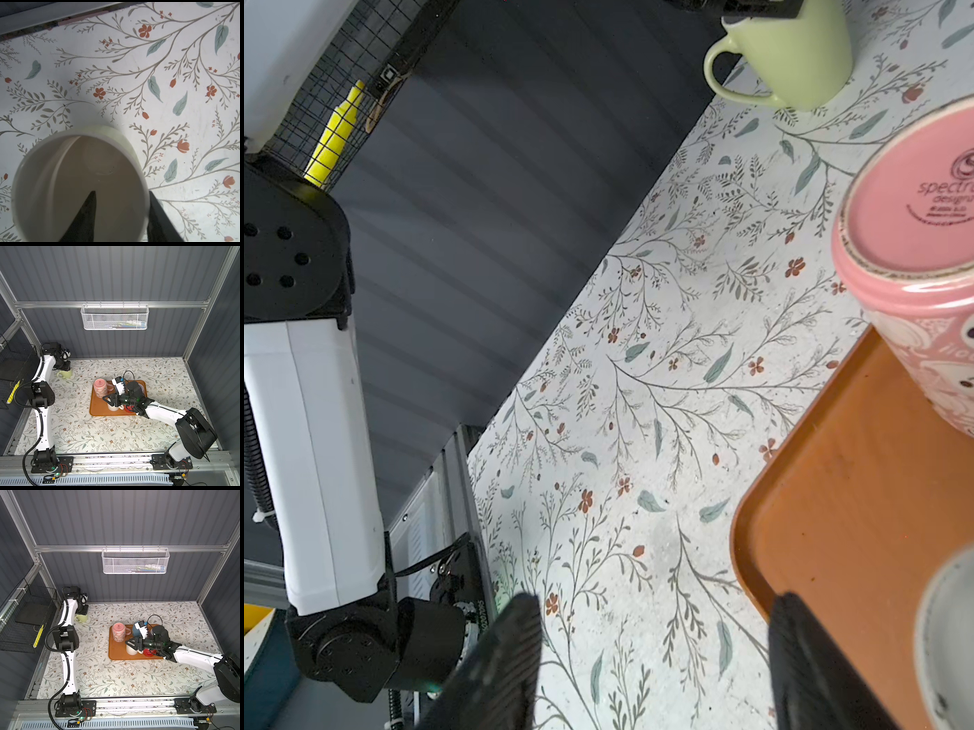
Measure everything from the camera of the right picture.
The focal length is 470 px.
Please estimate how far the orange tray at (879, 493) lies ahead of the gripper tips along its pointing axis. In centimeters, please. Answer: 12.1 centimeters.
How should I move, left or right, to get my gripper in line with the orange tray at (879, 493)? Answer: Right.
